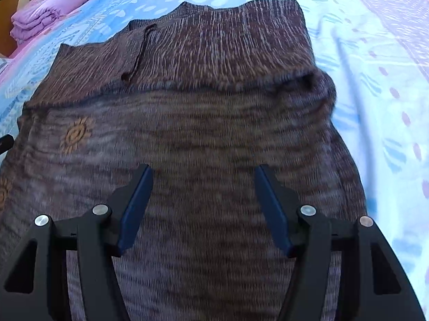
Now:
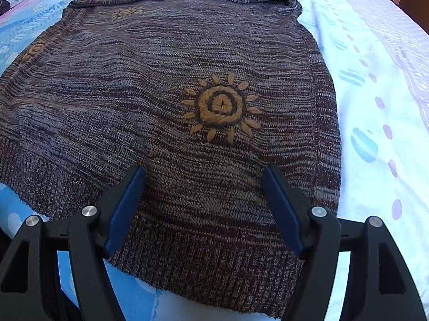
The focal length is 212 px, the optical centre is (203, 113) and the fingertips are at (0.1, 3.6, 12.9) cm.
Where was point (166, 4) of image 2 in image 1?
[117, 117]
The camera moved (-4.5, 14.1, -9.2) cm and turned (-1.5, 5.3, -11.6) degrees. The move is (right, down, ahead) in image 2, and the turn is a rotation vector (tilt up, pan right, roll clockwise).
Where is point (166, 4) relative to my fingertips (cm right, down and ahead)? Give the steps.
Match in image 1: (117, 117)
Lens distortion: too large to triangulate
Depth ≈ 27.7 cm
Right of the camera ≈ -5.4 cm
Down from the camera ≈ -15.8 cm
From the fingertips = (right, down, depth) − fingertips = (-5.4, -15.8, 27.7) − (0.1, 3.6, 12.9) = (-5.5, -19.4, 14.8) cm
If I closed now, would that point be between the fingertips? no
